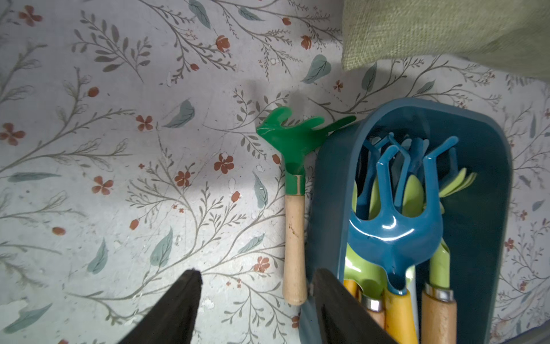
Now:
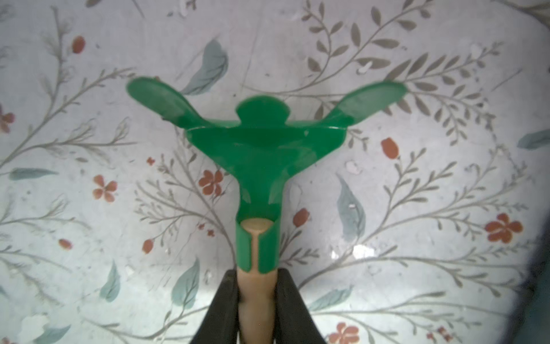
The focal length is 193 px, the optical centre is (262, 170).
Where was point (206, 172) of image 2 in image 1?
[180, 172]
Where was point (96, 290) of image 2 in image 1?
[84, 266]
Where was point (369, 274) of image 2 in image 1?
[271, 225]
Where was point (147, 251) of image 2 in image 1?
[133, 228]
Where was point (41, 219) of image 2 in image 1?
[36, 212]
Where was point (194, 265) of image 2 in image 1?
[168, 234]
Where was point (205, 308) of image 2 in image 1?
[176, 263]
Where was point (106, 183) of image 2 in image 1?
[104, 181]
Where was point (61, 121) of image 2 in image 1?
[70, 139]
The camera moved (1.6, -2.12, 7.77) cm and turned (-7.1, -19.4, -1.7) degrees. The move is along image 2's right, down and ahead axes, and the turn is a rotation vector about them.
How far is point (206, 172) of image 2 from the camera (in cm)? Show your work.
Match in image 1: (180, 172)
Lens distortion: small
Corrected for the turn = (180, 172) rotated by (7.1, 19.4, 1.7) degrees = (250, 147)
Disparity in x = 250 - 206 = 44 px
Pixels from centre = 250 - 262 = -12 px
Depth = (focal length * move right - pixels from centre * move ahead) / disparity = (193 * 1.6 - (-12) * 7.77) / 44 = (308.8 - (-93.24)) / 44 = 402.04 / 44 = 9.1 cm
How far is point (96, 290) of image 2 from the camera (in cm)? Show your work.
Match in image 1: (84, 266)
Lens distortion: small, but non-square pixels can throw off triangulation
Estimated depth: about 11.0 cm
